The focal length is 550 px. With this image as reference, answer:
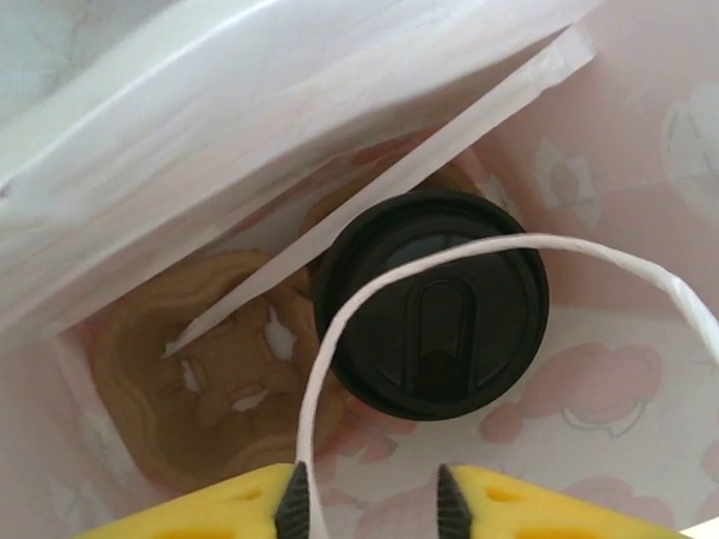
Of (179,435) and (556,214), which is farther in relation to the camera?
(179,435)

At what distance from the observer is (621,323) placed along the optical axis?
19.6cm

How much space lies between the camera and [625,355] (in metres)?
0.183

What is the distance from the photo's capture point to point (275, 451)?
25.7 cm

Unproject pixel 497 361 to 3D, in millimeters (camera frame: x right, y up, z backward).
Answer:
(51, -34, -201)

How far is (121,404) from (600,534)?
0.753 feet

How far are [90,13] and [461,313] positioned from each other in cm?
24.2

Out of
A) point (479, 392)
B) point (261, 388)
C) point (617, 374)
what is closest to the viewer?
point (617, 374)

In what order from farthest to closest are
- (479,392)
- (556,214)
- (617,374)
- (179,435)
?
(179,435)
(556,214)
(479,392)
(617,374)

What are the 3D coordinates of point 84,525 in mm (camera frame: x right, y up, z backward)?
(-82, -76, -162)

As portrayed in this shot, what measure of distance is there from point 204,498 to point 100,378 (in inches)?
7.64

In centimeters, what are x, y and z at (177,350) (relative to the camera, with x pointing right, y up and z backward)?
(-9.4, -4.2, -28.6)

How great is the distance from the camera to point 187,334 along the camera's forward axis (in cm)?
28.1

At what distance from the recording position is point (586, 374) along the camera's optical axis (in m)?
0.189

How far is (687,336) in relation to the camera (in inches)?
6.70

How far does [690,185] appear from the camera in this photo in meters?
0.152

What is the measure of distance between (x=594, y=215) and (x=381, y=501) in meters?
0.127

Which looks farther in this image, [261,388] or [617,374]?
[261,388]

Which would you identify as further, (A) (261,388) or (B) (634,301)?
(A) (261,388)

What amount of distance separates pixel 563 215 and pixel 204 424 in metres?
0.200

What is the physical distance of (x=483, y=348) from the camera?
19.9cm

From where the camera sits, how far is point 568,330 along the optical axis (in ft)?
0.704
